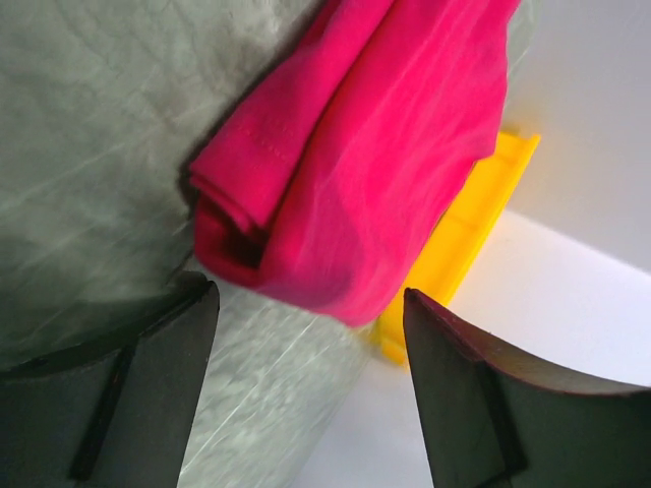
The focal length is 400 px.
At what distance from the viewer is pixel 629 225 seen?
24.77 inches

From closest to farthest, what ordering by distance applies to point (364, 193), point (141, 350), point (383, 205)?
point (141, 350) < point (364, 193) < point (383, 205)

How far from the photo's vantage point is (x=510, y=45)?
393 mm

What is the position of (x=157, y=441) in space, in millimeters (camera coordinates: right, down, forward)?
(-42, 49, 98)

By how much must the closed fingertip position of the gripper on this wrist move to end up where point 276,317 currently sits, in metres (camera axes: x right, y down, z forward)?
(-0.021, 0.022, 0.073)

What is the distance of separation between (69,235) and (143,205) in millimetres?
20

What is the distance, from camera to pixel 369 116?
123mm

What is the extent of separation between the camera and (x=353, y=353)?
1.640ft

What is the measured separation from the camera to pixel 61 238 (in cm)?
8.9

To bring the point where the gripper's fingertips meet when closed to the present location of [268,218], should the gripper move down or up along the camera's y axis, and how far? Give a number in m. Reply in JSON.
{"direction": "up", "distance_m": 0.026}

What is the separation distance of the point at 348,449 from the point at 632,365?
19.23 inches

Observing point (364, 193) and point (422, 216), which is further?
point (422, 216)

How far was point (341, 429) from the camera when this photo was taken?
0.678 m

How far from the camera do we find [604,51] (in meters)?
0.445

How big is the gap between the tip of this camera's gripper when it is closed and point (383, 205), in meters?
0.064

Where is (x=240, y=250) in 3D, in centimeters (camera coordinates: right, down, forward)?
(-2.5, 0.1, 11.9)

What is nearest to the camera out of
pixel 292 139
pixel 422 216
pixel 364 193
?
pixel 292 139

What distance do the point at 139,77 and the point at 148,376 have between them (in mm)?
68

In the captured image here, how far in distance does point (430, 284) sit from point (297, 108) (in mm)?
436

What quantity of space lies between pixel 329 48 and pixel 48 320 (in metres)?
0.104

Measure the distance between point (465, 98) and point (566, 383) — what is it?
0.204m

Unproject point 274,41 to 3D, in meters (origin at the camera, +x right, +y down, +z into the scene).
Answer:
(-0.015, -0.060, 0.115)

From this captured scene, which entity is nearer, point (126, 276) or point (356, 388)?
point (126, 276)

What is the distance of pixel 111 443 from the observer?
7.7 cm

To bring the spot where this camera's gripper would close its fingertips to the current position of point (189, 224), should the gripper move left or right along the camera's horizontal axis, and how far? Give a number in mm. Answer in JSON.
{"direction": "left", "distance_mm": 36}

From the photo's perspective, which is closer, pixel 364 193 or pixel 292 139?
pixel 292 139

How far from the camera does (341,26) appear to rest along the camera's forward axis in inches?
4.50
